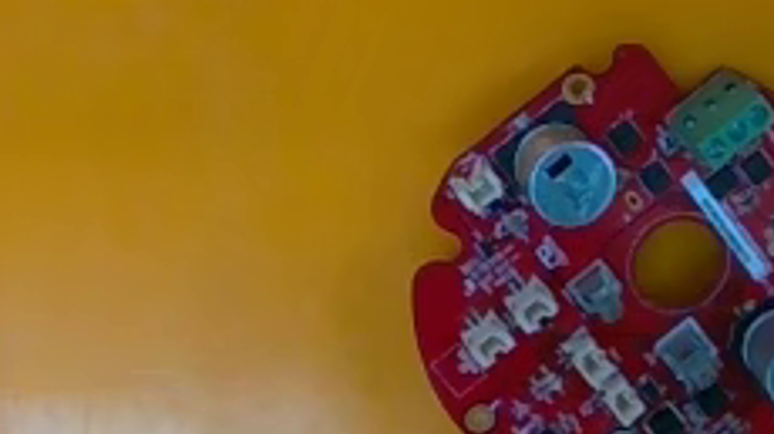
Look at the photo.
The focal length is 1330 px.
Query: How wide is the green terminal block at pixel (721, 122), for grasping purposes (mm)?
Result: about 17 mm
